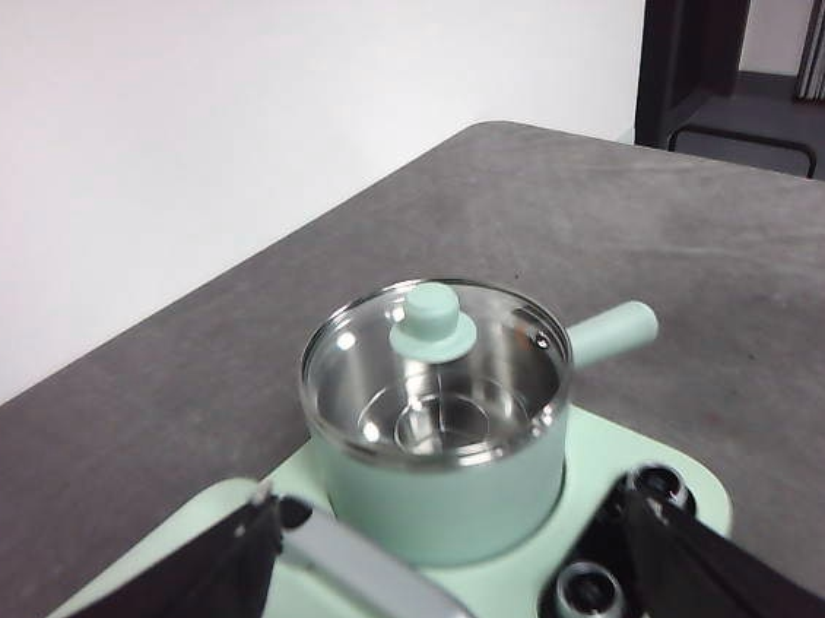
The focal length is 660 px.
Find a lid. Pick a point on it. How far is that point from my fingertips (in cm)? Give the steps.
Where the fingertips would meet: at (460, 510), depth ≈ 12.3 cm
Lid: at (432, 395), depth ≈ 44.0 cm
Forward = object depth - fingertip depth = 44.0 - 12.3 = 31.7 cm
Right of the fingertips ≈ -1.6 cm
Down from the fingertips ≈ -0.1 cm
Straight-line distance = √(forward² + right² + down²) = √(31.7² + (-1.6)² + (-0.1)²) = 31.7 cm
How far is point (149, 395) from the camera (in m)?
0.592
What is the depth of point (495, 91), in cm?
107.1
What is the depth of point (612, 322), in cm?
44.2
